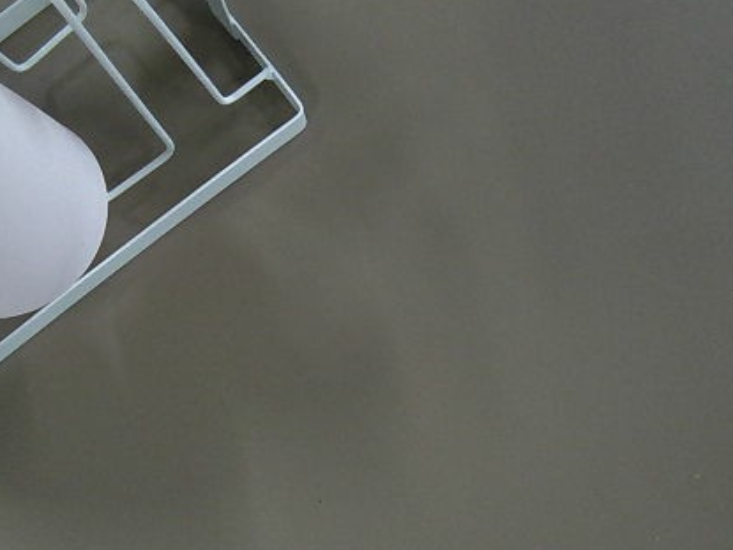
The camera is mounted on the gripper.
Input: Say the depth of the point at (555, 170). Report lengths in cm.
Output: 37.2 centimetres
Input: What's the z-distance of the point at (249, 34) from the camera? Report lengths in cm.
Output: 39.2 centimetres
Input: Find the depth of the point at (528, 345). Report lengths in cm.
Output: 35.5 centimetres
Input: distance from camera to the point at (295, 246)? Report lengths in cm.
Output: 36.8 centimetres
Input: How far is the point at (684, 29) from me, looking through this camera? Report lengths in cm.
Output: 38.5 centimetres
Input: How much distance separates the camera from the point at (251, 328)? Report lengths in cm.
Output: 36.1 centimetres
Input: Tell me how far into the scene the point at (216, 520) sits, measured from the camera. Report lengths in cm.
Output: 34.2 centimetres
